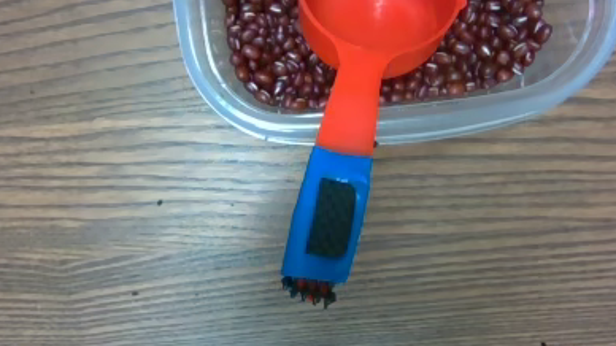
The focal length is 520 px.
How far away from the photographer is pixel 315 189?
0.176m

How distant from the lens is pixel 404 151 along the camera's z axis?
0.863ft

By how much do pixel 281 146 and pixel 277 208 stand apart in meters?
0.032

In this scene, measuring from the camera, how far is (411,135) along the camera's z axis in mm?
194

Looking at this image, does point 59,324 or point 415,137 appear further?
point 59,324

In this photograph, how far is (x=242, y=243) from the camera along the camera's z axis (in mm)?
267

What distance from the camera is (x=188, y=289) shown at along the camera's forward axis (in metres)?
0.268

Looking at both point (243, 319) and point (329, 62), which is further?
point (243, 319)

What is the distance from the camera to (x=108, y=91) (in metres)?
0.262

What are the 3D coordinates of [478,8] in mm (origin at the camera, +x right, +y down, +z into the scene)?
(72, -70, 225)

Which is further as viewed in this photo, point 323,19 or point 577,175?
point 577,175

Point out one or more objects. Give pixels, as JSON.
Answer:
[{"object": "clear tub", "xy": [586, 62]}]

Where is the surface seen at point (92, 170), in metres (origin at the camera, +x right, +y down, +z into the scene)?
(-0.113, -0.001, 0.265)

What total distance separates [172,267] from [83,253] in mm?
49

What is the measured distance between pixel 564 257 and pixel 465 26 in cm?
12.9

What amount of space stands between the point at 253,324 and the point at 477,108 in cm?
15.9

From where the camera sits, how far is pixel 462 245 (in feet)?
0.871

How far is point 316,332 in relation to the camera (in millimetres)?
270
